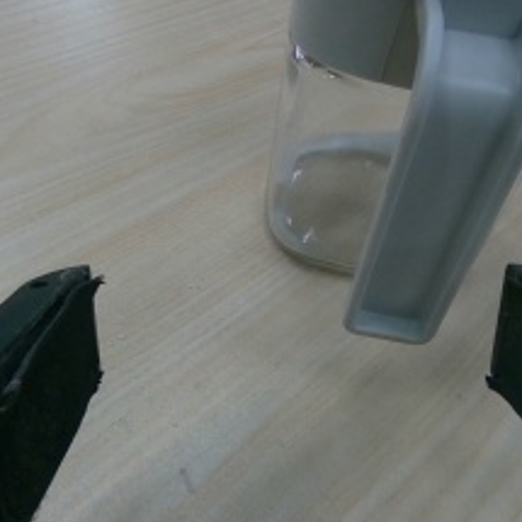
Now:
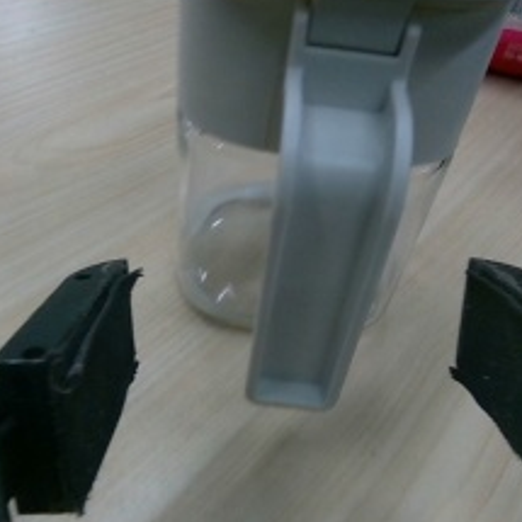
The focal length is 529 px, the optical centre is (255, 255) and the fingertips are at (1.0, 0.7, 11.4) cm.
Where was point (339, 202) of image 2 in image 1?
[470, 126]
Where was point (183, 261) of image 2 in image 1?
[273, 201]
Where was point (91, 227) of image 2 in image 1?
[180, 167]
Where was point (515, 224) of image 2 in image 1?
out of view
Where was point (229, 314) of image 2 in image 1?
[317, 255]
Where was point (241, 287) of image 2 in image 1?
[325, 232]
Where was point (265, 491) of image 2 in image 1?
[350, 423]
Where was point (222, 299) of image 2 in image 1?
[307, 242]
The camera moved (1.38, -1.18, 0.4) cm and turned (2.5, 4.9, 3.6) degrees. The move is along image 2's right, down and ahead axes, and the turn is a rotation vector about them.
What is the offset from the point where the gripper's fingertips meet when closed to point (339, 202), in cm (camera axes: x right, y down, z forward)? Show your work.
Match in image 1: (470, 126)
Lens distortion: small
Without the rotation = (470, 126) rotated by (-2.5, -4.9, -3.6) degrees = (410, 142)
Shift in x = 410 − 339 = 71 px
Pixels from centre = 410 − 255 = 155 px
Depth = (focal length × move right − pixels from centre × move ahead) / shift = (529 × 1.38 − 155 × 0.4) / 71 = (730.02 − 62) / 71 = 668.02 / 71 = 9.4 cm
Right of the camera = (x − centre x) × depth / focal length = (339 − 255) × 9.4 / 529 = 1.5 cm
Down from the camera = (y − centre y) × depth / focal length = (202 − 255) × 9.4 / 529 = -0.9 cm
From the fingertips = (right, down, depth) − fingertips = (1.5, -0.9, 9.4) − (1.0, 0.7, 11.4) = (0.5, -1.6, -2.0) cm
Between the fingers? no
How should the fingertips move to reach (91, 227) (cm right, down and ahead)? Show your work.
Match in image 1: (180, 167)
Lens distortion: small
Without the rotation = (180, 167) rotated by (-2.5, -4.9, -3.6) degrees = (129, 196)
Shift in x = 129 − 91 = 38 px
Pixels from centre = 129 − 255 = -126 px
Depth = (focal length × move right − pixels from centre × move ahead) / shift = (529 × 1.38 − (-126) × 0.4) / 38 = (730.02 − (-50.4)) / 38 = 780.42 / 38 = 20.5 cm
Right of the camera = (x − centre x) × depth / focal length = (91 − 255) × 20.5 / 529 = -6.4 cm
Down from the camera = (y − centre y) × depth / focal length = (227 − 255) × 20.5 / 529 = -1.1 cm
From the fingertips = (right, down, depth) − fingertips = (-6.4, -1.1, 20.5) − (1.0, 0.7, 11.4) = (-7.4, -1.8, 9.1) cm
Between the fingers? no
